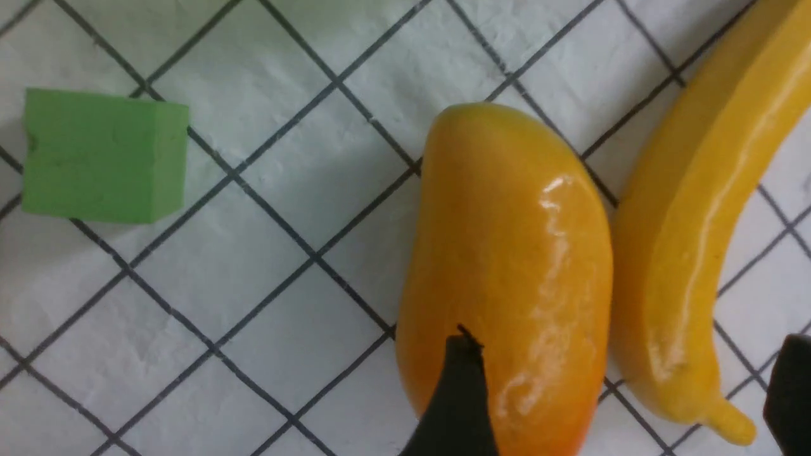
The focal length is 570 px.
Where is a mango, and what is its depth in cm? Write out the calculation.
Pixel: (507, 253)
Endpoints: (409, 265), (611, 297)
Span in the image = √((611 - 409)² + (297 - 265)²) = 205 px
Real span ≈ 6.1 cm
Distance = focal length · real span / span in the image = 570 · 6.1 / 205 = 17.0 cm
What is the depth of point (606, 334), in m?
0.171
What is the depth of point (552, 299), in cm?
15.8
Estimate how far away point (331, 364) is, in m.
0.209
